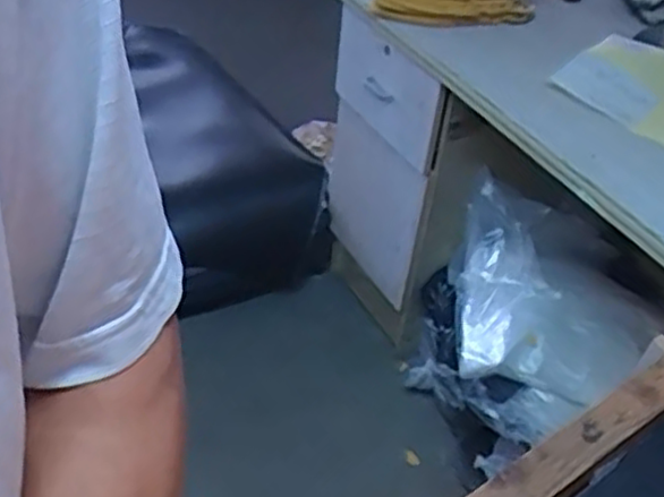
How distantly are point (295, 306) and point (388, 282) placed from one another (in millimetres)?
312

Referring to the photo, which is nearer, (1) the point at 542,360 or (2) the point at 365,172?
(1) the point at 542,360

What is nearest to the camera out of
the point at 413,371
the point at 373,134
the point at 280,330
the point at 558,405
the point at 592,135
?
the point at 592,135

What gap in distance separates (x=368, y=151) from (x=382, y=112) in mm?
108

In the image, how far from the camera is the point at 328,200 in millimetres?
1797

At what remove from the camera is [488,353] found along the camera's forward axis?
4.382 ft

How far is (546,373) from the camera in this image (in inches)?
51.59

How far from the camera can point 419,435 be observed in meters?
1.616

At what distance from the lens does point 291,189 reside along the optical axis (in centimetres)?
192.0

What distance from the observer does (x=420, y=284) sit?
1.623 meters

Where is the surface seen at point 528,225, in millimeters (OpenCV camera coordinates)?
(355, -41, 1452)

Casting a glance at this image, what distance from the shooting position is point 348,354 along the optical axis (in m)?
1.799

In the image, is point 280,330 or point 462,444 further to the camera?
point 280,330

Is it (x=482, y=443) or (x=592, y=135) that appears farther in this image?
(x=482, y=443)

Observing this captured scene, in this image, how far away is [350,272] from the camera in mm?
1840

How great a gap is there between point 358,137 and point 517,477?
105.1 centimetres

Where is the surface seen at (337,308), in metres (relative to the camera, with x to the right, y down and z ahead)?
(0.012, 0.140, 1.882)

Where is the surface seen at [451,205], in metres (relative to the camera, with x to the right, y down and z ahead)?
(0.223, -0.080, 1.501)

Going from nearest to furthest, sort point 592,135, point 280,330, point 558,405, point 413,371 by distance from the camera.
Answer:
point 592,135
point 558,405
point 413,371
point 280,330

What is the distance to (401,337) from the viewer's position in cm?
174.4

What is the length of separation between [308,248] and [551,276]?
25.70 inches

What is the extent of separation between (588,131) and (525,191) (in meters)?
0.333

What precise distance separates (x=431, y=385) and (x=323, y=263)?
1.359 feet
